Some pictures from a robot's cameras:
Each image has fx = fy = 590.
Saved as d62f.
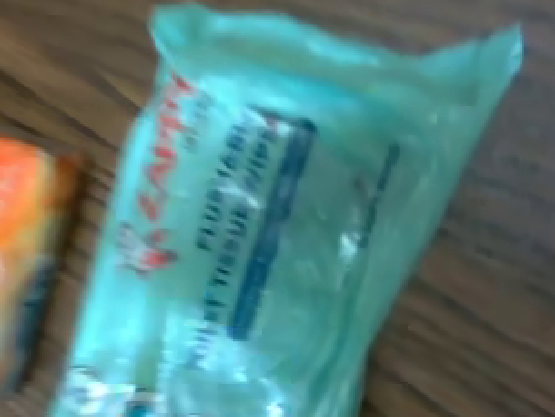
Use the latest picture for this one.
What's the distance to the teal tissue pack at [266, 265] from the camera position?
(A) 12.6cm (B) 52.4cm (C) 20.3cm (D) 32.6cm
A
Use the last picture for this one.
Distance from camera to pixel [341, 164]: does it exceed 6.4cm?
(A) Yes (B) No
A
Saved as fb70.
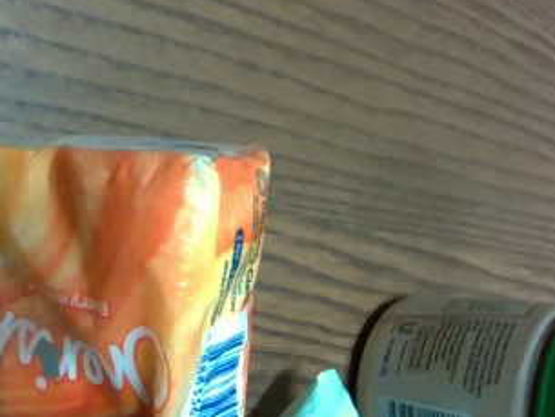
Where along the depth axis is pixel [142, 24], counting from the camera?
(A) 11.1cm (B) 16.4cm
B
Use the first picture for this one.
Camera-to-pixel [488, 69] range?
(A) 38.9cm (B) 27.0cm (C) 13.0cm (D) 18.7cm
C
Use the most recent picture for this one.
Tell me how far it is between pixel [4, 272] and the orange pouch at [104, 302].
2.0cm.
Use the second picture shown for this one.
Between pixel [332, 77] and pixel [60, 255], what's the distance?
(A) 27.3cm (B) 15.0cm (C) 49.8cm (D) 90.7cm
B
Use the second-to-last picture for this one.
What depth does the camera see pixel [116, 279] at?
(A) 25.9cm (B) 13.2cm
B
